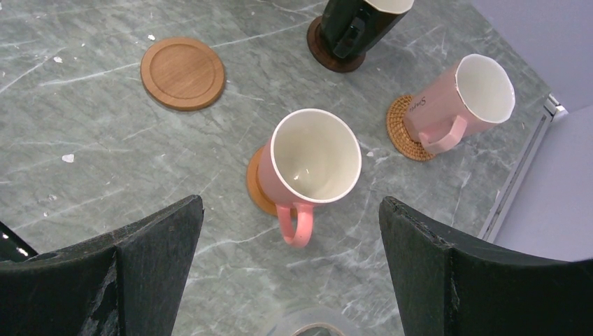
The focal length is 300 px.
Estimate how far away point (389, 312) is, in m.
0.356
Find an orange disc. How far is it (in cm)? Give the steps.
Position in the image: (182, 69)
Opposite edges: (140, 74), (224, 74)
Apparent size = 224 - 140 = 84 px
True size ≈ 8.8 cm
Depth = focal length × true size / apparent size = 300 × 8.8 / 84 = 31.4 cm
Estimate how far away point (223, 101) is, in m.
0.354
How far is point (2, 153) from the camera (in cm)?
27.5
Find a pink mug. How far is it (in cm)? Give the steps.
Position in the image: (463, 104)
Opposite edges: (442, 74), (472, 133)
Apparent size = √((472 - 442)² + (133 - 74)²) = 66 px
True size ≈ 7.4 cm
Depth = focal length × true size / apparent size = 300 × 7.4 / 66 = 33.6 cm
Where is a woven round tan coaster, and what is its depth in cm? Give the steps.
Position in the image: (410, 148)
Opposite edges: (394, 101), (418, 160)
Apparent size = √((418 - 394)² + (160 - 101)²) = 64 px
True size ≈ 8.9 cm
Depth = focal length × true size / apparent size = 300 × 8.9 / 64 = 41.7 cm
